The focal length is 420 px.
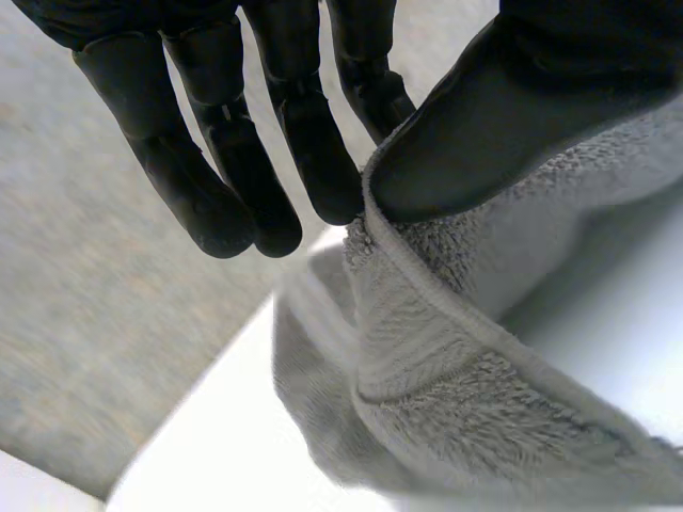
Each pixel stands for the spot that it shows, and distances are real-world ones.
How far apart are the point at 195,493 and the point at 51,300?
32.5 centimetres

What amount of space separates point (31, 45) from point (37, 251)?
24.9 centimetres

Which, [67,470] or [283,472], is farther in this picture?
[67,470]

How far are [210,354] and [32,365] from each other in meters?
0.218

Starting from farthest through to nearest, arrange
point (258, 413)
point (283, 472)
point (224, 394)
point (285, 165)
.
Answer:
point (285, 165)
point (224, 394)
point (258, 413)
point (283, 472)

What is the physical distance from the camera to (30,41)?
0.500m

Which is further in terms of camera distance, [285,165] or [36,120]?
[285,165]

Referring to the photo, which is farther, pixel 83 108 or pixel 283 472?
pixel 83 108

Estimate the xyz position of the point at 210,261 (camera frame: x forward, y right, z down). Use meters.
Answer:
(0.603, -0.190, 0.003)

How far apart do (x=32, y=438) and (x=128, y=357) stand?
0.482 feet

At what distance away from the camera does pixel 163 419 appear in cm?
59.2

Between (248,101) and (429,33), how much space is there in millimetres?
348

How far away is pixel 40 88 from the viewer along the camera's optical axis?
508 millimetres

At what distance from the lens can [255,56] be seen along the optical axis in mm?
605

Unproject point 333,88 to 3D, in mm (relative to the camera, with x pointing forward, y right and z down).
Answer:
(657, -14, -270)

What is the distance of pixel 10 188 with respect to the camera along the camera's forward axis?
19.85 inches

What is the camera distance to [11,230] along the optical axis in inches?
20.00

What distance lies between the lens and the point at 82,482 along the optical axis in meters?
0.558

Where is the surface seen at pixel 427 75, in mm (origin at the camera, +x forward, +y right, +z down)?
(723, 147, -320)

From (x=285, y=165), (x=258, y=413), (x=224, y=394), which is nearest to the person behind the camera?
(x=258, y=413)

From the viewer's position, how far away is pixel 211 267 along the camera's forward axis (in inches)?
23.79

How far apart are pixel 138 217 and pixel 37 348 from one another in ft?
0.679

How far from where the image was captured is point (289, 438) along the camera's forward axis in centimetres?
32.6
